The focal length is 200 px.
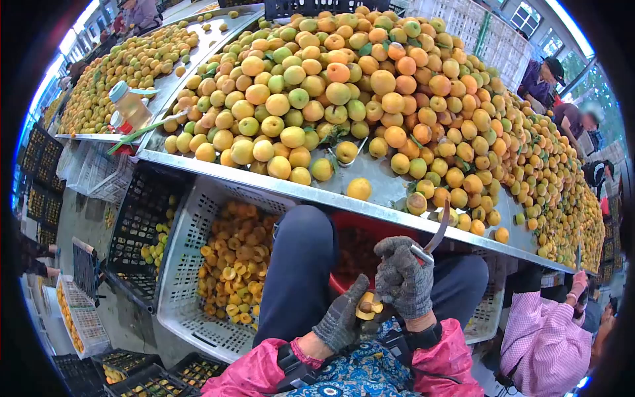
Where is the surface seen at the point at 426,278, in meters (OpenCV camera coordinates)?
(0.130, 0.087, 0.230)

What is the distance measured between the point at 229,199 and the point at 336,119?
0.535 meters

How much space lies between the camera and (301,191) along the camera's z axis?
14.57 inches

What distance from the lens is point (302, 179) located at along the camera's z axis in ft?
1.289

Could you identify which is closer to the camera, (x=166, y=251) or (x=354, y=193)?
(x=354, y=193)

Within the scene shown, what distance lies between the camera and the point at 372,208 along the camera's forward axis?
371mm

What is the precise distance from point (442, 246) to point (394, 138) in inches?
16.08

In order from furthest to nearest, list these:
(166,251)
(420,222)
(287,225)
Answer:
1. (166,251)
2. (420,222)
3. (287,225)

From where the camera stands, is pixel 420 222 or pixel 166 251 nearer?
pixel 420 222

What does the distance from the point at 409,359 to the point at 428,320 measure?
8.6 cm

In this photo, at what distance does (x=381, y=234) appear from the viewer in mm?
828

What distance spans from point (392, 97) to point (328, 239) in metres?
0.327

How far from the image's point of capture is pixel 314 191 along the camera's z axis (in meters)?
0.371

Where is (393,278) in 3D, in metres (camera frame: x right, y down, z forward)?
(0.090, 0.089, 0.250)

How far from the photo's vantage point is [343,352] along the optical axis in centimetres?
32.5

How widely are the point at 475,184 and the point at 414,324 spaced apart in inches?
14.12

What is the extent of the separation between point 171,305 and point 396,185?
77.8cm

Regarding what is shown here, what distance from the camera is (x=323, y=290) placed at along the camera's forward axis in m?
0.344

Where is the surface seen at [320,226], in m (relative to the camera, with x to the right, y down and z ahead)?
(-0.008, 0.026, 0.343)

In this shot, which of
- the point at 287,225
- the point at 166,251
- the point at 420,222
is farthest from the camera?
the point at 166,251

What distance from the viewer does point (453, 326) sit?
0.825 feet

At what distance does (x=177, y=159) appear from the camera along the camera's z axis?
1.190ft
